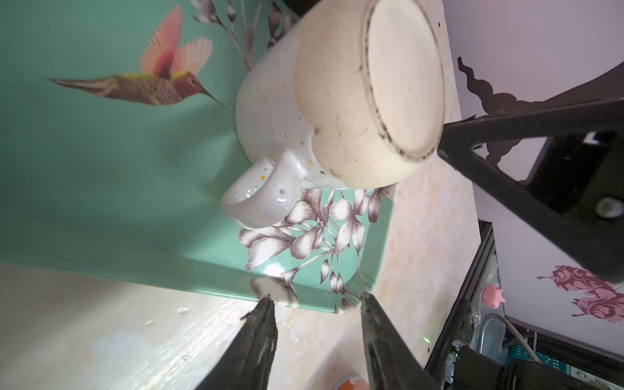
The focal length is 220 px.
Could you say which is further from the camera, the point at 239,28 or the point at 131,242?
the point at 239,28

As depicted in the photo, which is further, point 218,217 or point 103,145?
point 218,217

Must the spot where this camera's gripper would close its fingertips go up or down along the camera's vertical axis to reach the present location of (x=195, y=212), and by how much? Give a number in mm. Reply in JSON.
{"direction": "up", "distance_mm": 36}

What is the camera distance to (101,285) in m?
0.10

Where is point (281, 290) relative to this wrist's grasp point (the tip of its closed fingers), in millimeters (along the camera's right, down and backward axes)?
(-23, 17, -57)

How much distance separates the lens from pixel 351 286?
0.20 meters

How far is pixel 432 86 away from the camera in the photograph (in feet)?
0.34

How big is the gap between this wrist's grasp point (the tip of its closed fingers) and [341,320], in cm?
13.2

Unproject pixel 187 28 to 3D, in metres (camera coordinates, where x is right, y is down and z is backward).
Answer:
(-0.073, -0.083, -0.123)

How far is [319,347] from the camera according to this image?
7.40 inches

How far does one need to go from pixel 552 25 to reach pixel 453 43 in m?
0.14

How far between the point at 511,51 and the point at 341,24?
48.5cm

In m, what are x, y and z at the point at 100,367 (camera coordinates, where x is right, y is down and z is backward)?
(-0.102, 0.081, -0.103)

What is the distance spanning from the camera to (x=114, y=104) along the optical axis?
0.10 meters

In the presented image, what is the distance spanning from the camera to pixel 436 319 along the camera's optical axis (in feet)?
1.09

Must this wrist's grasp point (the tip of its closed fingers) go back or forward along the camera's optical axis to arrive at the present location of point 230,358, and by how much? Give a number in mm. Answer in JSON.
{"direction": "back", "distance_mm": 32}

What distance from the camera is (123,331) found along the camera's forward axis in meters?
0.11

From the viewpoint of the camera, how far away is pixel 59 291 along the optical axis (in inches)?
3.77

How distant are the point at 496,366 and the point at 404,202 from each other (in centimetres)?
25.2

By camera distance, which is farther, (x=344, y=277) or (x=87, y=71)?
(x=344, y=277)

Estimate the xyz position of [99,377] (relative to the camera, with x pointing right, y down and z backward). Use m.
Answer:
(-0.103, 0.085, -0.103)

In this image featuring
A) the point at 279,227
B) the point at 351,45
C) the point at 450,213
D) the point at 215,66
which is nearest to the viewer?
the point at 351,45

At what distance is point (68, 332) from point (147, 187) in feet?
0.22

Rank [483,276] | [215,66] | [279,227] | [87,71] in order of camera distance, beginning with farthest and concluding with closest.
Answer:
[483,276]
[279,227]
[215,66]
[87,71]

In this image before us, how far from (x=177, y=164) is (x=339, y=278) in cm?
15.5

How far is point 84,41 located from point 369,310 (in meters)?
0.17

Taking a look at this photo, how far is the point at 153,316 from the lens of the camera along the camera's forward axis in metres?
0.12
